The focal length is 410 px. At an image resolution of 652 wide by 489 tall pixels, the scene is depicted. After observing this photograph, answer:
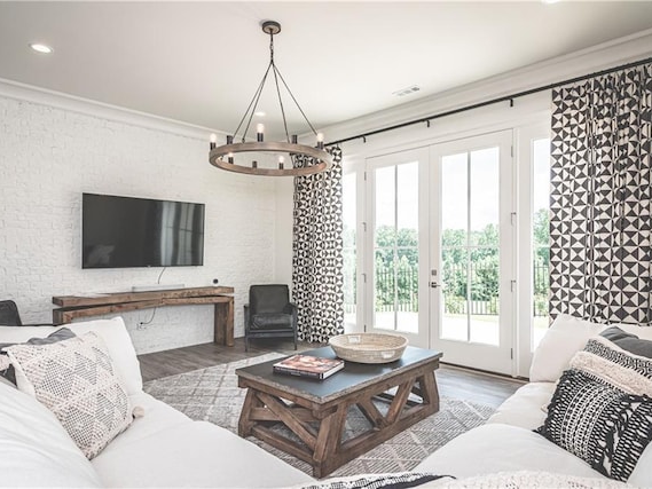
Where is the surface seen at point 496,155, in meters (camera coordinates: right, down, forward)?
(1.67, -0.87, 4.02)

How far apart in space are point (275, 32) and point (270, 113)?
1.87 meters

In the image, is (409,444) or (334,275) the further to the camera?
(334,275)

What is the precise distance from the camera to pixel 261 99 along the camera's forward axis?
4374 mm

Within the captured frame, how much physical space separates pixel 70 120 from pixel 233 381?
10.7 ft

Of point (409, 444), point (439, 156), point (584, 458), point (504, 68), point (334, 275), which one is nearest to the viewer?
point (584, 458)

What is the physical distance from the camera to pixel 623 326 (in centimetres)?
214

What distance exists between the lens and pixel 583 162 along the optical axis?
334 centimetres

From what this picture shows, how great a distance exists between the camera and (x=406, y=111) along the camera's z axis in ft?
15.3

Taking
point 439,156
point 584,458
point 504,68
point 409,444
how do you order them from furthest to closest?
point 439,156
point 504,68
point 409,444
point 584,458

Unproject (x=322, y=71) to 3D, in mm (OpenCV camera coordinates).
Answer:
(-30, -1554, 3707)

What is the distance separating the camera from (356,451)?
2.35 meters

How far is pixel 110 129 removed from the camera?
15.4ft

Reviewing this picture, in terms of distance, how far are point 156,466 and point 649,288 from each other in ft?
11.1

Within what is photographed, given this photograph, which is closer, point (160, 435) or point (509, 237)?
point (160, 435)

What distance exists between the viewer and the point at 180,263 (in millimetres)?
5113

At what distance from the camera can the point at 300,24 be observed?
2928 millimetres

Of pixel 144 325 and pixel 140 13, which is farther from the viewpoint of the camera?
pixel 144 325

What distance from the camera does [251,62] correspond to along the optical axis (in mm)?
3514

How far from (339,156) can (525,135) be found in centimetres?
221

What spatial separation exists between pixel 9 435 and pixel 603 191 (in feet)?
12.4

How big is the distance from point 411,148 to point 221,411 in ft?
10.9

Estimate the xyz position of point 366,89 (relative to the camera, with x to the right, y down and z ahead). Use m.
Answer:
(0.40, -1.55, 4.14)
